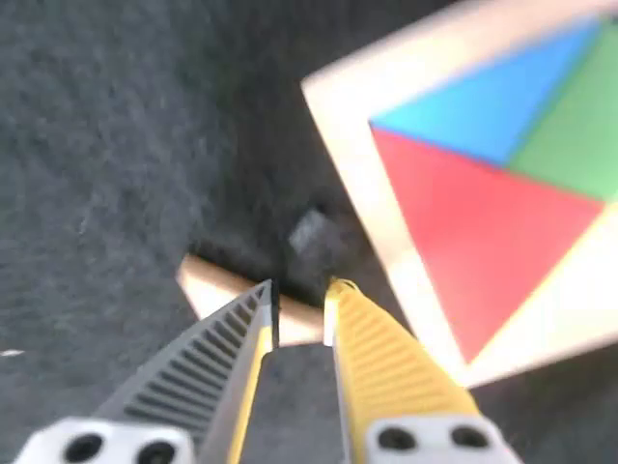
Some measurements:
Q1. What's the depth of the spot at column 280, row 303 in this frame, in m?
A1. 0.13 meters

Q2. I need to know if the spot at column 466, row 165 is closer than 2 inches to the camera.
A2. No

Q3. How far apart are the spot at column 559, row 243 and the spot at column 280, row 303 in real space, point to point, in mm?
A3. 79 millimeters

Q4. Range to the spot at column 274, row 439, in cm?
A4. 18 centimeters

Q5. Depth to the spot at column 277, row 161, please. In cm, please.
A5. 11 centimeters

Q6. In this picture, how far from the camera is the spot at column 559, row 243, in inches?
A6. 5 inches

